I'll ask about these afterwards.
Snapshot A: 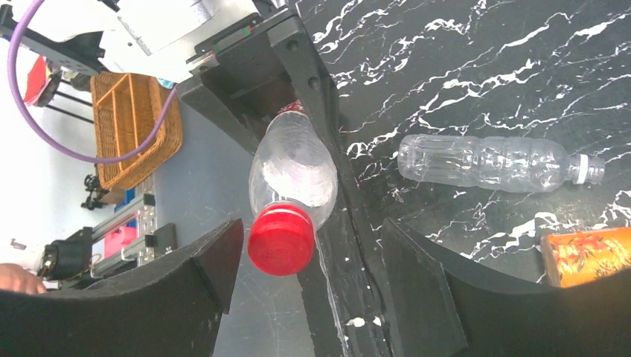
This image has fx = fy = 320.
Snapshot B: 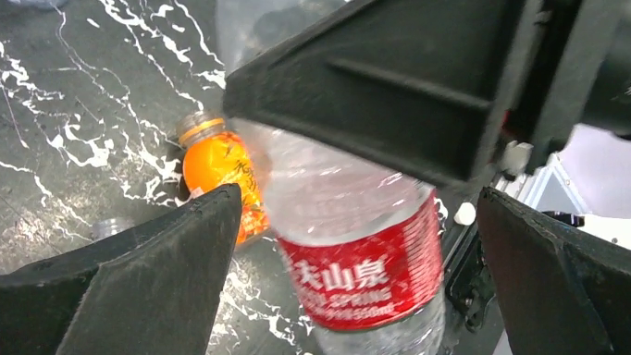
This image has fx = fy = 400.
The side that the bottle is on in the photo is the left.
